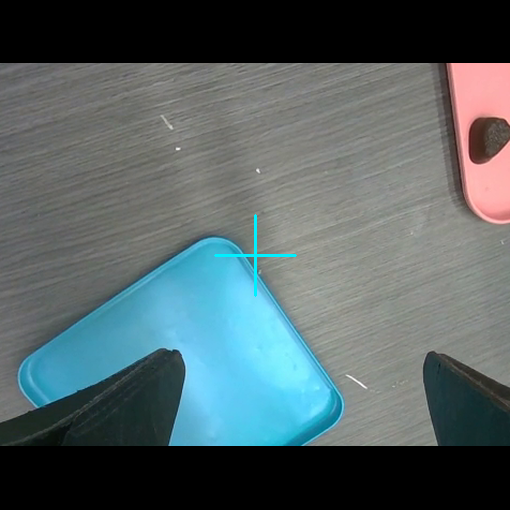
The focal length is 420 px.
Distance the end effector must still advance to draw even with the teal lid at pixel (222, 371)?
9.1 cm

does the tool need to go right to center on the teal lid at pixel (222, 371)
no

